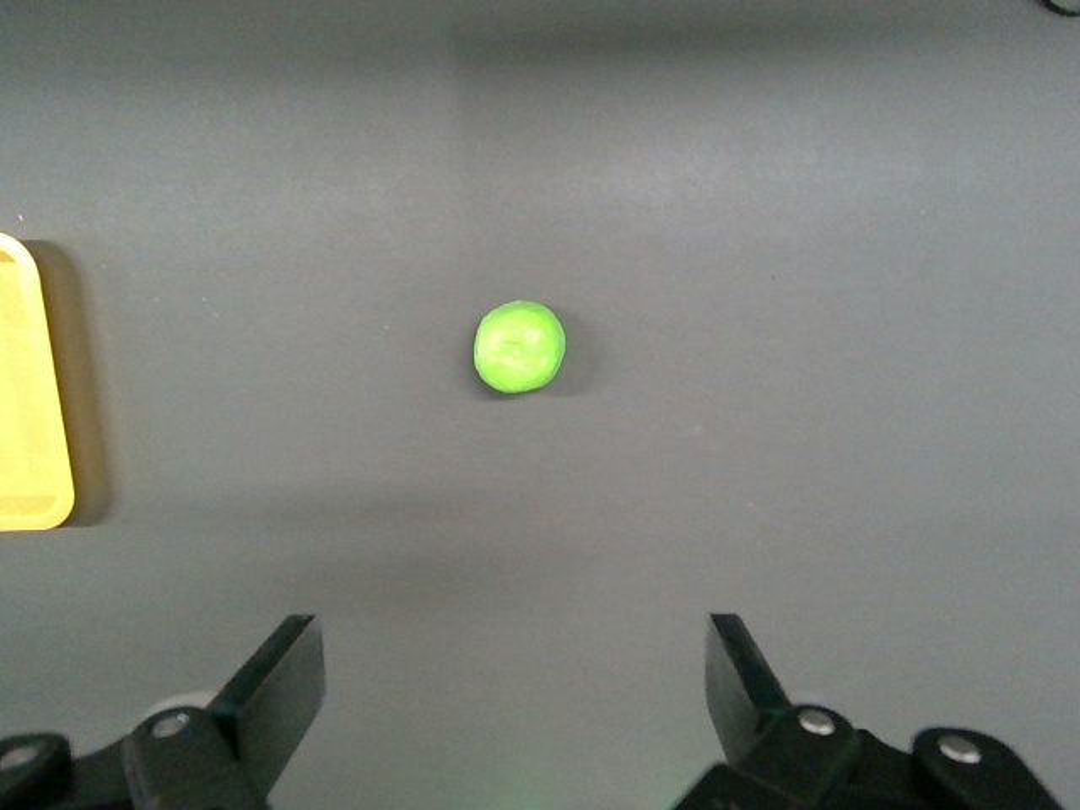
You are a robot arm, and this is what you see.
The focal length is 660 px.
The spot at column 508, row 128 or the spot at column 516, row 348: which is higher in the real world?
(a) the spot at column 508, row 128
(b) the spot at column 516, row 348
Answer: (b)
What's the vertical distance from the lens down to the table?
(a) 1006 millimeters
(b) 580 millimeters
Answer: (b)
